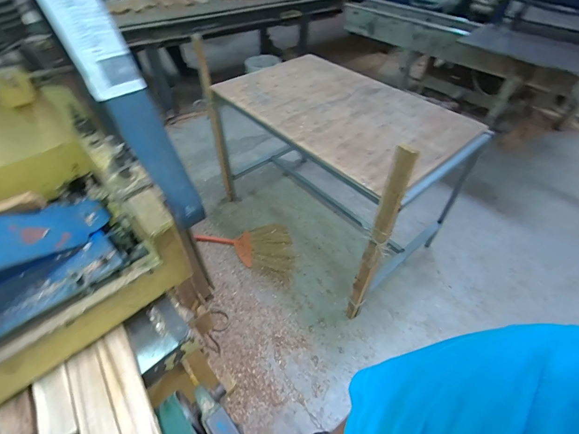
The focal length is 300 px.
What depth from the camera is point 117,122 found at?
719 millimetres

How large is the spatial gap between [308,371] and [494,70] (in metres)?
2.02

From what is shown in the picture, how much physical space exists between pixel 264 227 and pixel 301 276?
1.325 feet

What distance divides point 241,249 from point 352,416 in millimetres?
1570

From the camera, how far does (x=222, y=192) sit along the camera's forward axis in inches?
86.77

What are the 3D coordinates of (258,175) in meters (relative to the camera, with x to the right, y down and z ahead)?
(-0.227, -0.308, 2.238)

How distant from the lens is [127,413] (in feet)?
1.86

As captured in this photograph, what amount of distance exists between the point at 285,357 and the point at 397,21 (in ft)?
8.05

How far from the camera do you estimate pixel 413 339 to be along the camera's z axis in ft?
4.69

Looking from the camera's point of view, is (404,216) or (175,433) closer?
(175,433)

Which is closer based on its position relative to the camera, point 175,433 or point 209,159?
point 175,433

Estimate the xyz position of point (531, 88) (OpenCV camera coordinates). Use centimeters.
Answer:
(146.9, -78.3, 184.8)

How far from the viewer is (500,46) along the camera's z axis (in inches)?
66.20

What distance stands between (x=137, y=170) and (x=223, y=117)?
7.057 feet

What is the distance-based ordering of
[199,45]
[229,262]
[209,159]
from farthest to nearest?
[209,159] → [229,262] → [199,45]

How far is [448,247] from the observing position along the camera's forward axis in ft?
5.90

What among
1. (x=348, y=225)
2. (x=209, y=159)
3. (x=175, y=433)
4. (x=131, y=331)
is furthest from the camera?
(x=209, y=159)

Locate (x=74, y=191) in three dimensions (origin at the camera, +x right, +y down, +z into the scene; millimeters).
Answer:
(-582, -71, 825)

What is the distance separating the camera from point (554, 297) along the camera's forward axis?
5.306ft

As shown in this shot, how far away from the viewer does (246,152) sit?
2.44 meters

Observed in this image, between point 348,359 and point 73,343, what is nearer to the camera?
point 73,343

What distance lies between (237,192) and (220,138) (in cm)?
51.9

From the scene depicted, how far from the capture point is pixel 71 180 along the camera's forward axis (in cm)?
81.9
